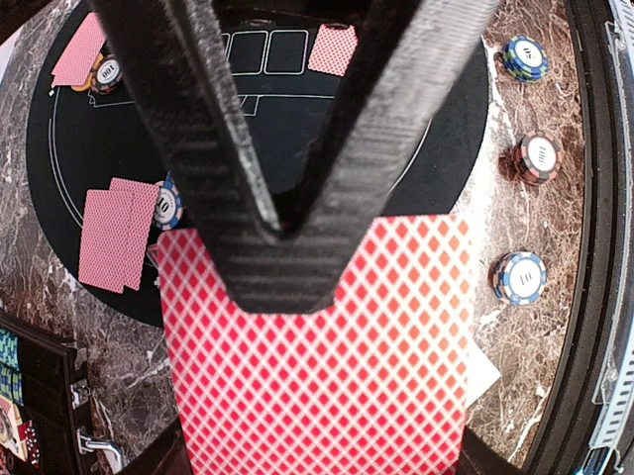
how far the deck at (317, 377) from the spot at pixel (24, 173)
Answer:
41.0 cm
Of the deck at (317, 377) and the spot at pixel (107, 368), which is a longer way from the camera?
Answer:
the spot at pixel (107, 368)
Where along the depth axis is the spot at pixel (514, 37), counting from the camera?
Answer:
23.8 cm
Distance of the spot at pixel (114, 68) from the lens?
Answer:
26.5 cm
How far away does the spot at pixel (24, 173) sit from the point where this was shot?
Answer:
28.9 cm
When you look at this picture and think about how far things are from the camera, which would you say is nearer, the spot at pixel (215, 421) or the spot at pixel (581, 224)?
Answer:
the spot at pixel (215, 421)
